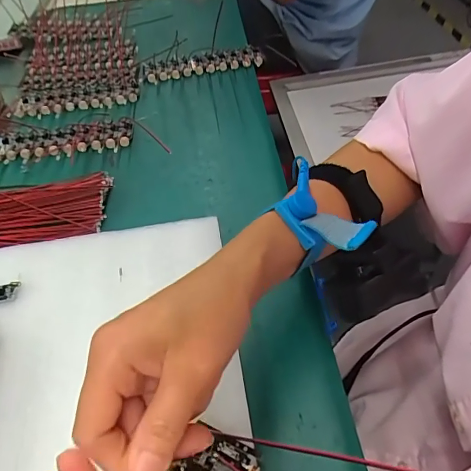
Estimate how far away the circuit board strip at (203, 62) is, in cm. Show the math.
Edges: (142, 73), (262, 53)
Actual span ~ 16.2 cm
Span in pixels = sqrt((262 - 142)**2 + (73 - 53)**2) = 122 px
Focal length ~ 430 px
Distance = focal length * actual span / span in pixels = 430 * 16.2 / 122 = 57.1 cm
